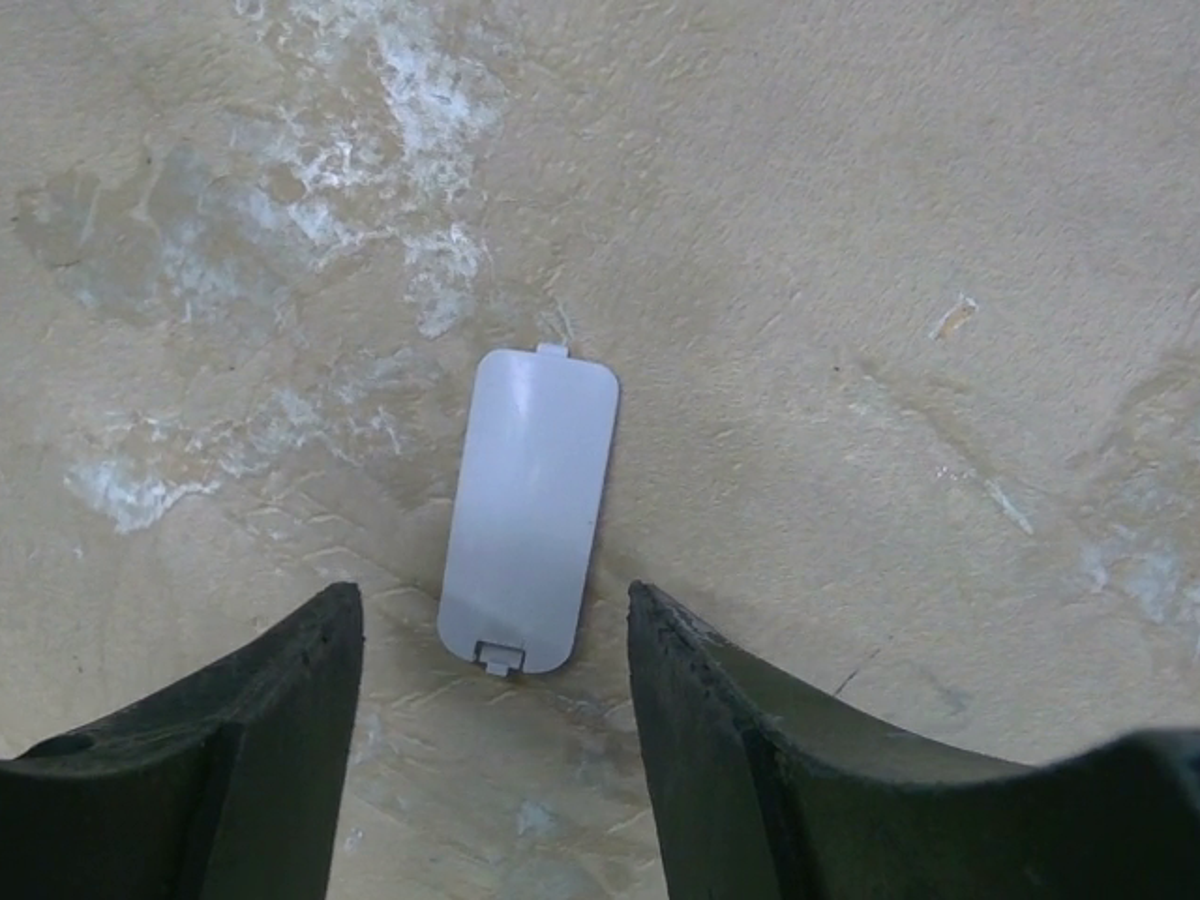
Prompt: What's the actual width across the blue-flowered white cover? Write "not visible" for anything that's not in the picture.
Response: not visible

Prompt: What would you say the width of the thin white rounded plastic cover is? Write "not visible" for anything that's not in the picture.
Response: 28 mm, roughly.

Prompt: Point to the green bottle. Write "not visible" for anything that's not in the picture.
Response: not visible

